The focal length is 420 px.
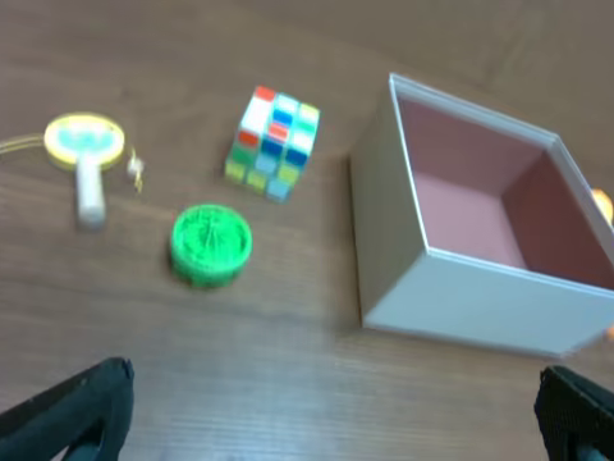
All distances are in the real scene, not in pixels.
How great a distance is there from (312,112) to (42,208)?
0.668 ft

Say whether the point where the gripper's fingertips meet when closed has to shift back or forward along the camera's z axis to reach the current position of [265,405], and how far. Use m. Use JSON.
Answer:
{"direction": "forward", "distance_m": 0.148}

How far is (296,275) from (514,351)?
0.190 m

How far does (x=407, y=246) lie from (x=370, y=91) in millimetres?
323

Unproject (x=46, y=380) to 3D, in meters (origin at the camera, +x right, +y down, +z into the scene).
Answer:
(-0.131, 0.076, 0.218)

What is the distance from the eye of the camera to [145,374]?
23.4cm

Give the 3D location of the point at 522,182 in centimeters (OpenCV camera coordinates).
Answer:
(23.0, -5.1, 42.7)

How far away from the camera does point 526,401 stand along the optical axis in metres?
0.300

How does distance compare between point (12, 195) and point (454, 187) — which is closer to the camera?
point (12, 195)

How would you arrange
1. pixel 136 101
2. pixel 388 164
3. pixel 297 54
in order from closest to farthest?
pixel 388 164 < pixel 136 101 < pixel 297 54

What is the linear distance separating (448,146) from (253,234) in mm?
217

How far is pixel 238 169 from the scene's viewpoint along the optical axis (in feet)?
1.110

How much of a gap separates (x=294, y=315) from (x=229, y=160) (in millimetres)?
134

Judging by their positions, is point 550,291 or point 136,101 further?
point 136,101

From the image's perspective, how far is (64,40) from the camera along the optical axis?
15.26 inches

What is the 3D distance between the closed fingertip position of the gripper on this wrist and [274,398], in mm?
168

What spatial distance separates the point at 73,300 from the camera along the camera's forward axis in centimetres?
24.7

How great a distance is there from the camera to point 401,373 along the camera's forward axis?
283 millimetres

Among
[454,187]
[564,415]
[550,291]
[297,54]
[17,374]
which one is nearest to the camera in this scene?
[564,415]

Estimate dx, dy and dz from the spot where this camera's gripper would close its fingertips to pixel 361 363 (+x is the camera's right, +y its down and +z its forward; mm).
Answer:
(31, 56, 184)

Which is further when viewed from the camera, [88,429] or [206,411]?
[206,411]

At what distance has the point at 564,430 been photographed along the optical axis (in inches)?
3.17

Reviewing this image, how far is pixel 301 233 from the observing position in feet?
1.093

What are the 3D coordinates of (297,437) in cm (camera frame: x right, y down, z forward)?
(-0.5, 11.8, 23.7)

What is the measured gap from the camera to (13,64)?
1.144 feet

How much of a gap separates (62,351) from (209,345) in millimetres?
76

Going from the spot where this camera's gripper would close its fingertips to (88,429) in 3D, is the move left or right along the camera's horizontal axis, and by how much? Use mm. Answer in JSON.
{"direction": "left", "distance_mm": 48}
